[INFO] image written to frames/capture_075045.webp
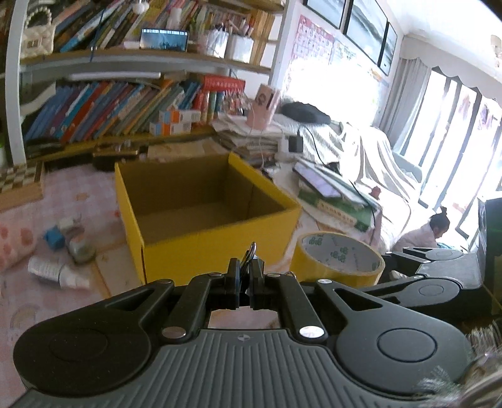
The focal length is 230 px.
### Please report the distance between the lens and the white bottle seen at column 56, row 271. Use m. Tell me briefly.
It's about 0.24 metres away.

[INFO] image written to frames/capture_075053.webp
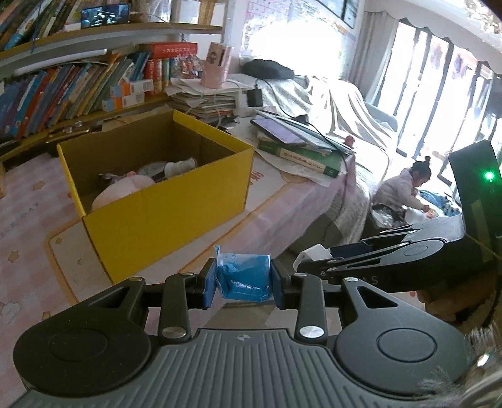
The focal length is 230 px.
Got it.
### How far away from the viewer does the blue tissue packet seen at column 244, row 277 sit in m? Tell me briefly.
Maybe 0.13 metres.

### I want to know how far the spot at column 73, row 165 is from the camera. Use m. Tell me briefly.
The spot at column 73, row 165 sits about 0.31 metres away.

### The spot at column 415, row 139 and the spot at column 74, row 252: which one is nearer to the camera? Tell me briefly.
The spot at column 74, row 252 is closer to the camera.

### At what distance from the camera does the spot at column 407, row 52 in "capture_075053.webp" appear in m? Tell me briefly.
I'd estimate 2.31 metres.

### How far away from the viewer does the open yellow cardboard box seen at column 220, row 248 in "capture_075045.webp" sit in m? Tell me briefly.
0.28 metres.

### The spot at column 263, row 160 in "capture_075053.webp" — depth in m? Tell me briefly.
Roughly 0.54 metres.

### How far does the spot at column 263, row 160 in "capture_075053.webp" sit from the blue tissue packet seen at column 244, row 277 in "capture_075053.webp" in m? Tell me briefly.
Looks like 0.44 metres.

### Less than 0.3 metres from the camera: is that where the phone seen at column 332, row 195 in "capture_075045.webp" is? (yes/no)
No

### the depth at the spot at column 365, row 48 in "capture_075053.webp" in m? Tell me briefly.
2.56 metres or so.

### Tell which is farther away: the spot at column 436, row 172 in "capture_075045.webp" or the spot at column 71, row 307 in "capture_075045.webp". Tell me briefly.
The spot at column 436, row 172 in "capture_075045.webp".

